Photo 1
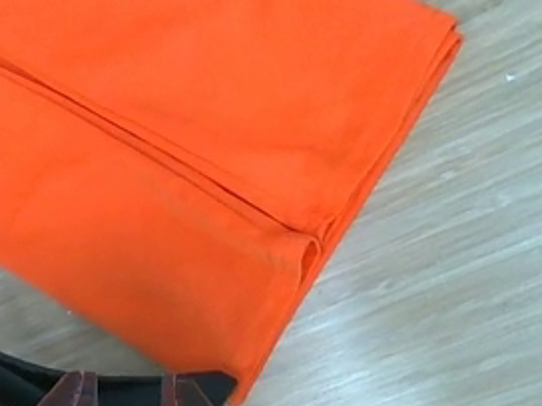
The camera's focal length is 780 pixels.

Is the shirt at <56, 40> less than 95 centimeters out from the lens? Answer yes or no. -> Yes.
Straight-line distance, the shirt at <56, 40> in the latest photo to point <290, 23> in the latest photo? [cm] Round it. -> 13
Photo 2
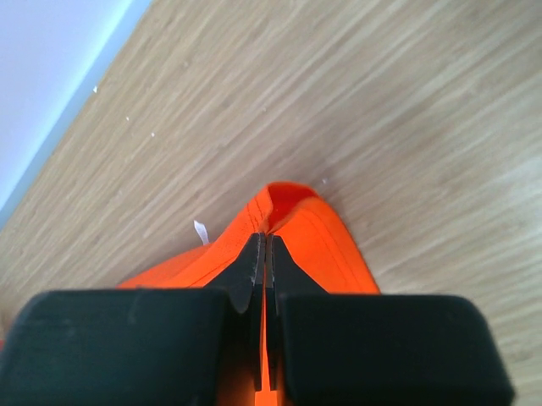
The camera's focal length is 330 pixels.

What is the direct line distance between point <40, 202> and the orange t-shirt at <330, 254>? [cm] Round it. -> 37
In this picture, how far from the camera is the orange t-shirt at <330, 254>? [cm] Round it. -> 21
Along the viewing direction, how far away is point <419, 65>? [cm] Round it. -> 19
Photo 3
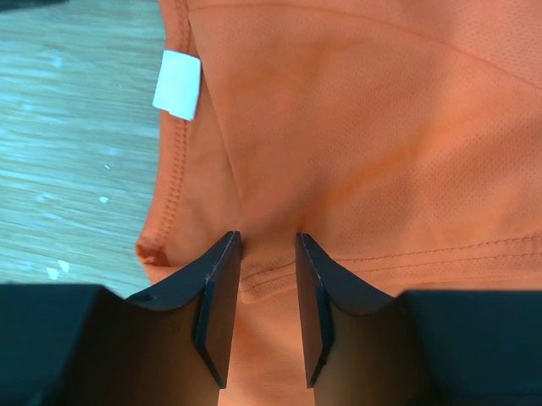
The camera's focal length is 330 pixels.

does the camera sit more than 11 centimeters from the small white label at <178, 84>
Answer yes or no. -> Yes.
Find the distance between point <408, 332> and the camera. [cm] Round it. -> 4
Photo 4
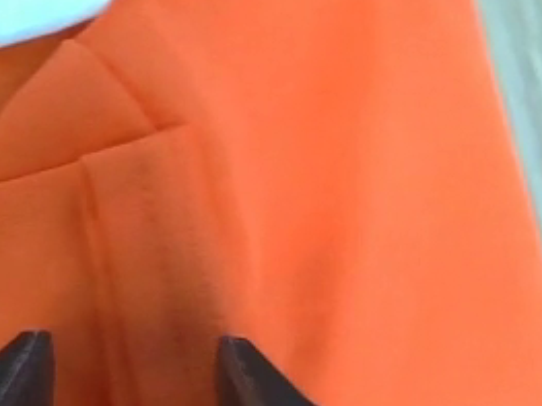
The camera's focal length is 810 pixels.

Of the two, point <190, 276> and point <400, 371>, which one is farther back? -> point <400, 371>
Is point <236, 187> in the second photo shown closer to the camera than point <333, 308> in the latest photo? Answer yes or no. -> No.
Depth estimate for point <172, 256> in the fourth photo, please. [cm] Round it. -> 15
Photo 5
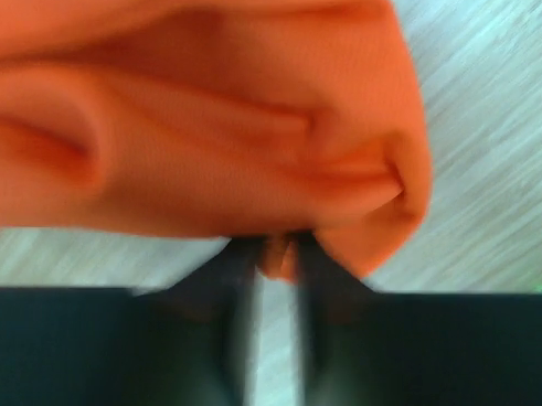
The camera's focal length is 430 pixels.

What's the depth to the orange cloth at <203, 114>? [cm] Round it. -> 13
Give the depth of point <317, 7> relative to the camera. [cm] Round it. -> 11
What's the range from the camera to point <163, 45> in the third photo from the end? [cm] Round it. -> 15
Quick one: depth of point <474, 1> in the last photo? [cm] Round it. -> 11
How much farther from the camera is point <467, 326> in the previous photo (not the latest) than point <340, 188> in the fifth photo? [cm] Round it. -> 8
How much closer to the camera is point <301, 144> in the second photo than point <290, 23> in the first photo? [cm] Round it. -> 18
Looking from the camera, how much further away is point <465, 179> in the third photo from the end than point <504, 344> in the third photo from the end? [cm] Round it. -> 9
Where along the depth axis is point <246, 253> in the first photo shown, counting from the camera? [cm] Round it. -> 39
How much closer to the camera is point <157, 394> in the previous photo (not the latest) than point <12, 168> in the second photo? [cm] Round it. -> 27
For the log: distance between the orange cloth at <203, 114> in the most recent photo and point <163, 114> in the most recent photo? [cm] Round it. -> 1
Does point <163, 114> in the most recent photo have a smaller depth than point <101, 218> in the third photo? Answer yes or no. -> Yes.
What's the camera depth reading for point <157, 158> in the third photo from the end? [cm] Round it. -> 16
